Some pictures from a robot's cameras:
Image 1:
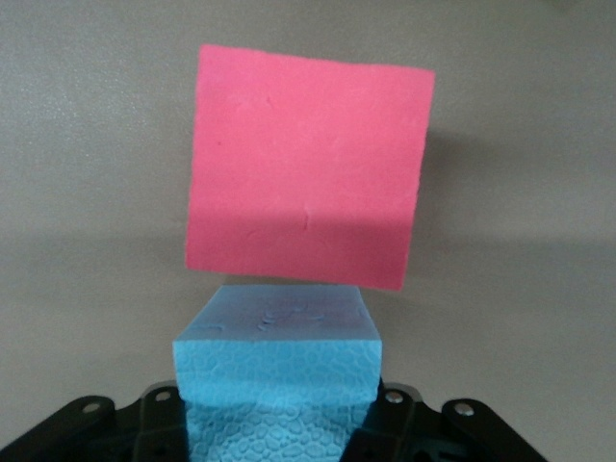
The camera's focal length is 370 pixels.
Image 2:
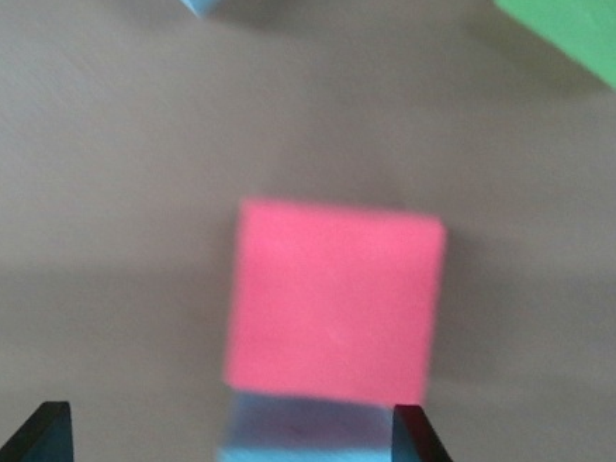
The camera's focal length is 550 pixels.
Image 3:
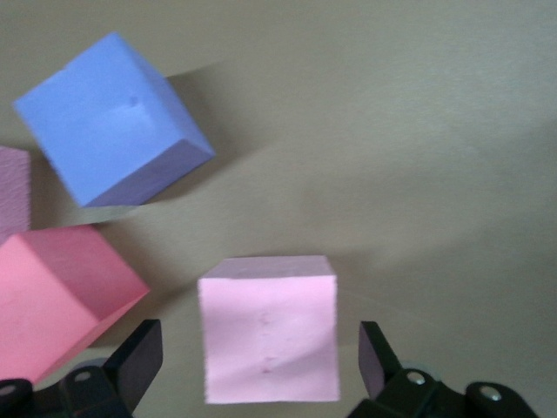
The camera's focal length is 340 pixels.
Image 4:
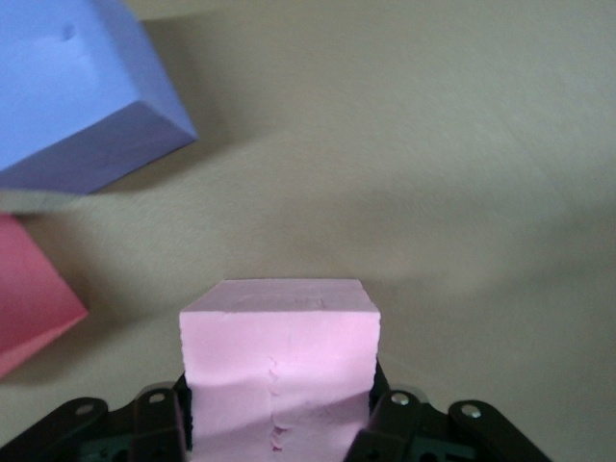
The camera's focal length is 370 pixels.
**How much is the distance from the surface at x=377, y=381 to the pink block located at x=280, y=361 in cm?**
about 3.5 centimetres

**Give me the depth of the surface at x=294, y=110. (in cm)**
about 17.1 centimetres

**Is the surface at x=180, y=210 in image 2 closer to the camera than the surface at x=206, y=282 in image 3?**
nope

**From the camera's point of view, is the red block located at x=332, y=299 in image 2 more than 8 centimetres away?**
yep

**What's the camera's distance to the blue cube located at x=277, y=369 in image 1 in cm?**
about 10.6 centimetres

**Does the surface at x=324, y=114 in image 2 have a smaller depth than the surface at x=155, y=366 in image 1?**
nope

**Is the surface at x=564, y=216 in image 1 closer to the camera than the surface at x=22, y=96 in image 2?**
yep

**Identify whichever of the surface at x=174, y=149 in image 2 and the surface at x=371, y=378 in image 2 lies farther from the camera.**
the surface at x=174, y=149 in image 2

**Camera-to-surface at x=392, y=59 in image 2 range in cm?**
about 22.0 centimetres

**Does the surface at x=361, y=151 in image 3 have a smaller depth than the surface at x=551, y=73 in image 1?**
nope

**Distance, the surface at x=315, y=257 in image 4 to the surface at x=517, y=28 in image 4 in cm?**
about 14.1 centimetres

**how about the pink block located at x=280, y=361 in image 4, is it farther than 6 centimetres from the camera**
yep

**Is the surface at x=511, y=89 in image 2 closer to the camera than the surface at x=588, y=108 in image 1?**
nope

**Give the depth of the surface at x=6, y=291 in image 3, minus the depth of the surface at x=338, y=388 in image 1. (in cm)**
5.3 centimetres

